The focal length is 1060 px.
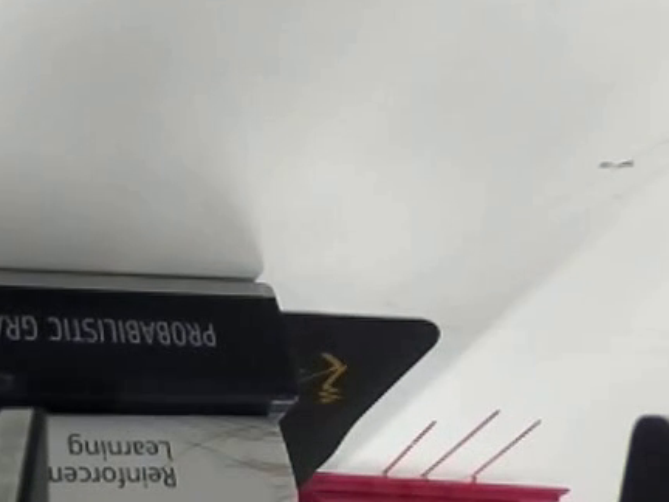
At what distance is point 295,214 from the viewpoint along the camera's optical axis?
0.362 meters

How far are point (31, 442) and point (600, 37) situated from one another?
0.241 metres

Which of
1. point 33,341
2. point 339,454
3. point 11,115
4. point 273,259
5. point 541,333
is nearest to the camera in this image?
point 11,115

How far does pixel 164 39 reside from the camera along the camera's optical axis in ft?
0.925

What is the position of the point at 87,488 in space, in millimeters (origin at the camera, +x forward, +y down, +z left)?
(317, 74, 76)

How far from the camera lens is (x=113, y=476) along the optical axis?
0.323 m

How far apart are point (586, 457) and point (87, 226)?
1.274 ft

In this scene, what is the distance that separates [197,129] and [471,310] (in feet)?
0.583

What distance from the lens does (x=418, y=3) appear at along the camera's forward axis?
0.982ft

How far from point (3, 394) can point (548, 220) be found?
208mm

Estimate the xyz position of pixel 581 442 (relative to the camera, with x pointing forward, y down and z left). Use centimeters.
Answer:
(61.2, 10.6, -13.1)

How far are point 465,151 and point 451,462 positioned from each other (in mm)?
272

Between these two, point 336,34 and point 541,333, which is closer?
point 336,34

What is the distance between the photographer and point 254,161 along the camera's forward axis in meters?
0.333

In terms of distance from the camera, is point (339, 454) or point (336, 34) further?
point (339, 454)

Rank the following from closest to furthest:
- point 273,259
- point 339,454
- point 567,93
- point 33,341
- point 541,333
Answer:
1. point 33,341
2. point 567,93
3. point 273,259
4. point 541,333
5. point 339,454

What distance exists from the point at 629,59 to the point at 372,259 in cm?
10.9

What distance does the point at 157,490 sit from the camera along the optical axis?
12.91 inches

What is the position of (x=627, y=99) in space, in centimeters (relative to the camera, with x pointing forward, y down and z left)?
(36.1, -4.7, -8.9)

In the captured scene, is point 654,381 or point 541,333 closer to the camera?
point 541,333

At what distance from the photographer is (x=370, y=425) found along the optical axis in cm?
52.3

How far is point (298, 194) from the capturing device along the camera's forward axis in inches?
13.97

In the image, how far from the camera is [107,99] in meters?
0.294
